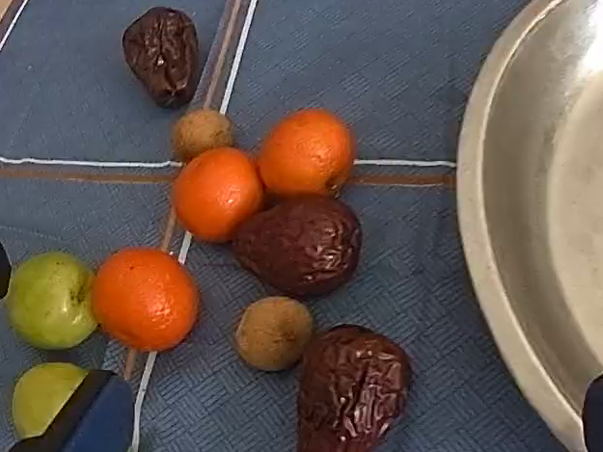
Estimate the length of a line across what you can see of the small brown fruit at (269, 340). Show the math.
Real span ≈ 2.6 cm
Endpoints: (256, 367), (290, 299)
Apparent span = sqrt((290 - 256)^2 + (367 - 299)^2) = 76 px
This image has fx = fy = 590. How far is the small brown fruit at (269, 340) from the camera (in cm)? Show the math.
Depth = focal length * real span / apparent span = 590 * 2.6 / 76 = 20.2 cm
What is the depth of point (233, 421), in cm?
19.4
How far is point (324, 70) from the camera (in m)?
0.257
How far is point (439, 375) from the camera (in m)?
0.186
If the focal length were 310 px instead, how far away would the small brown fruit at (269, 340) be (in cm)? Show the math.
Depth = focal length * real span / apparent span = 310 * 2.6 / 76 = 10.6 cm
